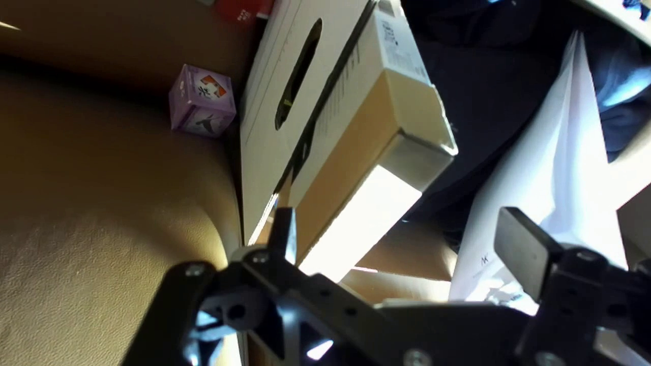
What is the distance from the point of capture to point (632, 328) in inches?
4.45

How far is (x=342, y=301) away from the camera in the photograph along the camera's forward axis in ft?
0.287

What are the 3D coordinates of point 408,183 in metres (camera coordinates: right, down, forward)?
(0.035, 0.000, 0.158)

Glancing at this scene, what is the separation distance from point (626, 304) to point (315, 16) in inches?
11.14

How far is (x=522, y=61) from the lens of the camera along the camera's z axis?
0.370 m

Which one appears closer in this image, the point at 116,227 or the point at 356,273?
the point at 116,227

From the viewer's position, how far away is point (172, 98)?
0.479 metres

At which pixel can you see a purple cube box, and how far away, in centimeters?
[203, 101], 44.6 centimeters

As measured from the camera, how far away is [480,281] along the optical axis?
33.6cm

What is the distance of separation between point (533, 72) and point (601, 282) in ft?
1.101

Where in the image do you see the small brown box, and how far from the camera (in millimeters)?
[351,138], 191 millimeters

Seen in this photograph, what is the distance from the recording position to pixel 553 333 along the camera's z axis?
0.244 feet

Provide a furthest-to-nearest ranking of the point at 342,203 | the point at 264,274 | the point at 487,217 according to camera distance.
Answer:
the point at 487,217 > the point at 342,203 > the point at 264,274

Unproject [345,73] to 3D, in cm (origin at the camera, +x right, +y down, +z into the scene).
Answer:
(1.2, -7.0, 23.7)

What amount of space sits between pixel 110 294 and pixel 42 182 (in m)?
0.123

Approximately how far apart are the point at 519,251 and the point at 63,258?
1.040 ft

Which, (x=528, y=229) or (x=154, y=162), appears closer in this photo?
(x=528, y=229)

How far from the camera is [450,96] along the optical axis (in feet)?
1.183

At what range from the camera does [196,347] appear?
0.083 metres
